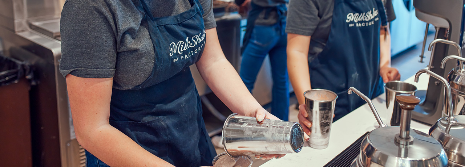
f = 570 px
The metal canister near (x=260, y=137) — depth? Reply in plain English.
That's 1.196 m.
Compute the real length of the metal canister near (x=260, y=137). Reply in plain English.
About 0.172 m, I think.
